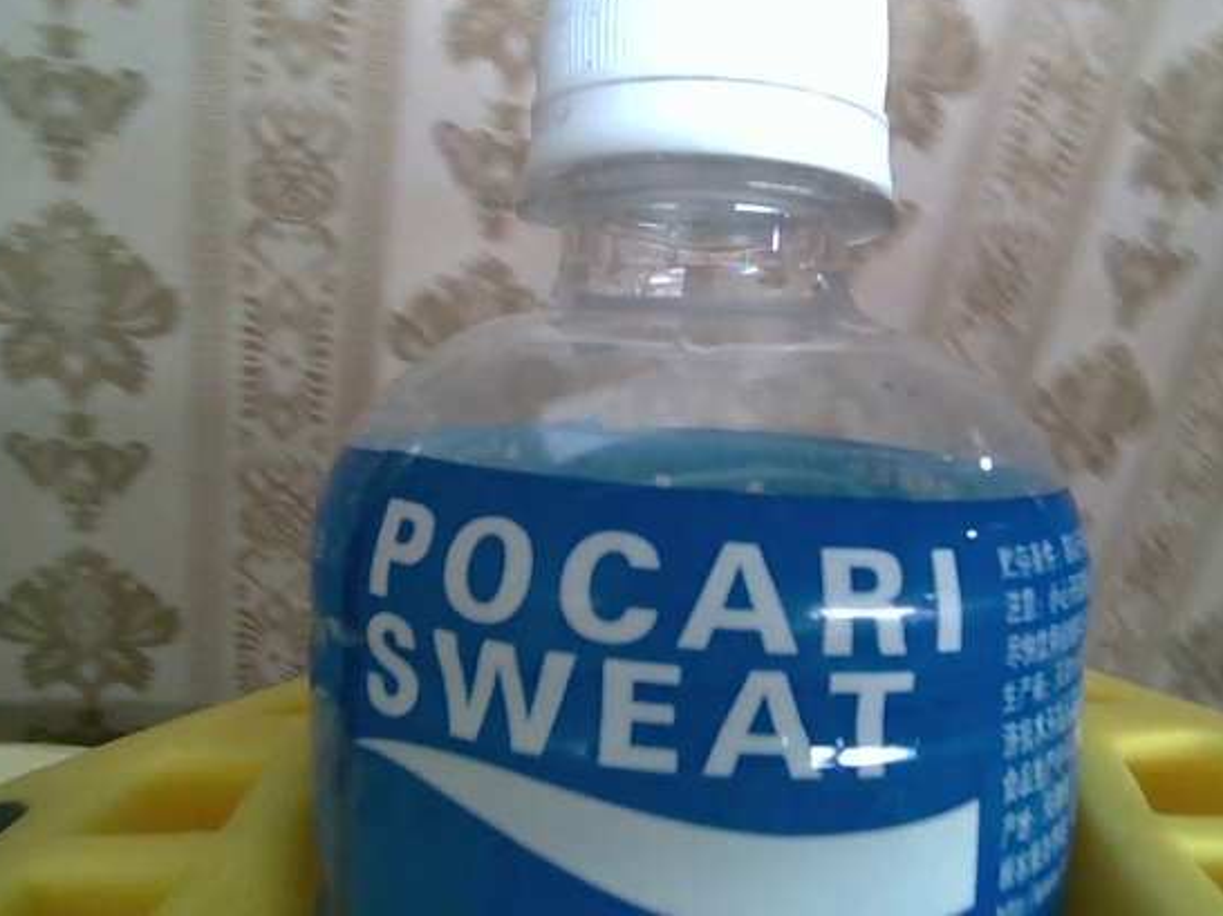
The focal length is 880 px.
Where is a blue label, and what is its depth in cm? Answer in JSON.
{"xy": [608, 697], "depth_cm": 5.2}
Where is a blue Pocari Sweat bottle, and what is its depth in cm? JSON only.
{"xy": [704, 581], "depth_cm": 5.3}
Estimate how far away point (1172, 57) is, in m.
0.351
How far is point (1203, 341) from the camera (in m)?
0.407
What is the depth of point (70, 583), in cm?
34.0
